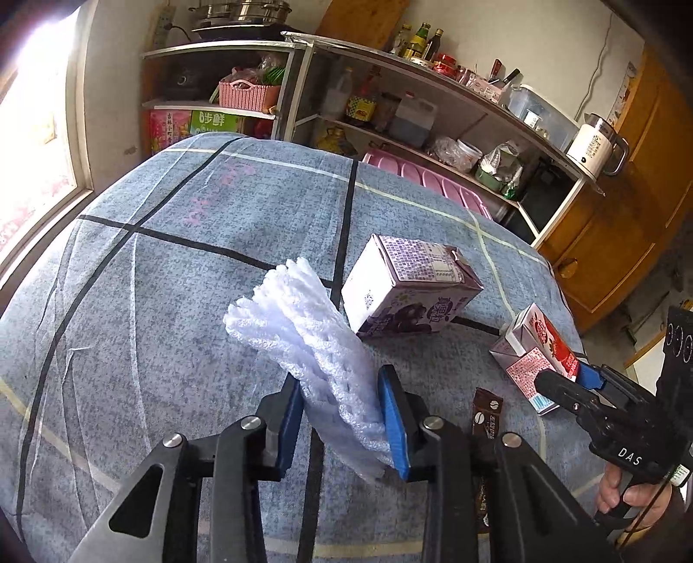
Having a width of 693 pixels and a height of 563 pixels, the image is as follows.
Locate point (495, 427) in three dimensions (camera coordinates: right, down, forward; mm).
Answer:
(97, 79, 137)

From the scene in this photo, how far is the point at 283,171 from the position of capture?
254 mm

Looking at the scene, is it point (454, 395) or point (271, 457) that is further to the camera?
point (454, 395)

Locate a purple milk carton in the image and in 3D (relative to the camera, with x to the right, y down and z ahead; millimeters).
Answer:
(406, 285), at (30, -8, 124)

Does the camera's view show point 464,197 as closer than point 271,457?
No

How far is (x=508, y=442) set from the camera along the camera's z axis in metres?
0.062

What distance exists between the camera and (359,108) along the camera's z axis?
2.841 ft

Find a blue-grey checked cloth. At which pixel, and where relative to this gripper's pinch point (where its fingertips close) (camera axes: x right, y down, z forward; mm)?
(194, 242), offset (-104, -77, 32)

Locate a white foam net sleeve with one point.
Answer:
[311, 343]

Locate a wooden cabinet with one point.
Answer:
(627, 208)

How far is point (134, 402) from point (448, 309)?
0.187m

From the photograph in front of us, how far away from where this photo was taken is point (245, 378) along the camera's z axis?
12.2cm

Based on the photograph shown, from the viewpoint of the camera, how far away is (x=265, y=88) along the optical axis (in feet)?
2.006

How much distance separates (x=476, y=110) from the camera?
2.830ft

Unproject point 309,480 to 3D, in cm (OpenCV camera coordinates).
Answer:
(-1.5, 8.1, 10.1)

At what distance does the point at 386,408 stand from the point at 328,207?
0.190 m

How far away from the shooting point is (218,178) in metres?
0.221

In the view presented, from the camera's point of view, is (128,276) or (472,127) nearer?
(128,276)

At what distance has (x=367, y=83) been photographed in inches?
30.43

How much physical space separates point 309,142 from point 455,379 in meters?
1.249

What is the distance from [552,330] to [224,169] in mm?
344
